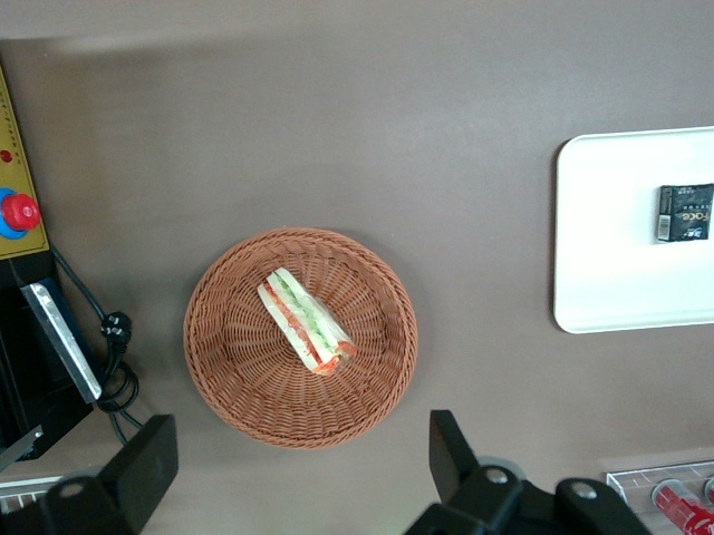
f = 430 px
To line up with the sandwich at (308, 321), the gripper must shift left.
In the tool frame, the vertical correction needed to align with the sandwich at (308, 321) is 59mm down.
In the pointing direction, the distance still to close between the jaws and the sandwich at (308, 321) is 332mm.
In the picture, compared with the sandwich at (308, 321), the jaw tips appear lower.
